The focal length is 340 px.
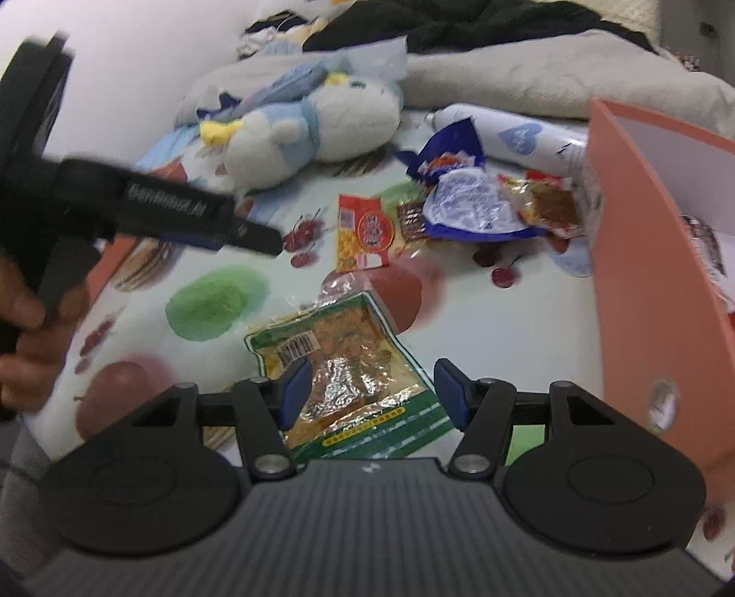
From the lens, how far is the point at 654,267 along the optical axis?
12.9 centimetres

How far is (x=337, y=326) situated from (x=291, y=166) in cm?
22.1

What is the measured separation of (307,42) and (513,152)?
68.6 centimetres

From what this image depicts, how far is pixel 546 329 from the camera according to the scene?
21.7 centimetres

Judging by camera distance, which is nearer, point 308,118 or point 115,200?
point 115,200

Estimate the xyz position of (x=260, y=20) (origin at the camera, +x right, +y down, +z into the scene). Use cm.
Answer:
(-65.5, -151.3, 145.1)

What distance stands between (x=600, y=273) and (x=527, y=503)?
23.8 cm

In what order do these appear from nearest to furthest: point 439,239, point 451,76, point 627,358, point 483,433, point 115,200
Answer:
point 483,433 → point 115,200 → point 627,358 → point 439,239 → point 451,76

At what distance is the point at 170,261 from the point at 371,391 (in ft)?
0.911

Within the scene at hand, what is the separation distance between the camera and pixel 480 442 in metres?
0.063

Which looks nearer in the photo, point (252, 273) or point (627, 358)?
point (627, 358)

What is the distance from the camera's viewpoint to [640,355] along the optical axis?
0.133 metres

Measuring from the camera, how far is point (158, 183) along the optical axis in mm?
113

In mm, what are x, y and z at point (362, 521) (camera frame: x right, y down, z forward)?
(-2, 36, 42)

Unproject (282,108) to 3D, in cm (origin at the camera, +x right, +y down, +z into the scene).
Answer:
(-10.7, -20.4, 35.0)

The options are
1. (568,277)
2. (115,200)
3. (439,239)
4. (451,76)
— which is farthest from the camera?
(451,76)

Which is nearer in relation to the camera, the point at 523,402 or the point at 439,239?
the point at 523,402

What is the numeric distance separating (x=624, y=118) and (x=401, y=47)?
27.8 cm

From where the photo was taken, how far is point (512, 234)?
257mm

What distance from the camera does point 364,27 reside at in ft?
1.889

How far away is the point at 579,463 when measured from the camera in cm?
4.9

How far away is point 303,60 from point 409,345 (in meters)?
0.656

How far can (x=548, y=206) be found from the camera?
28.5 cm
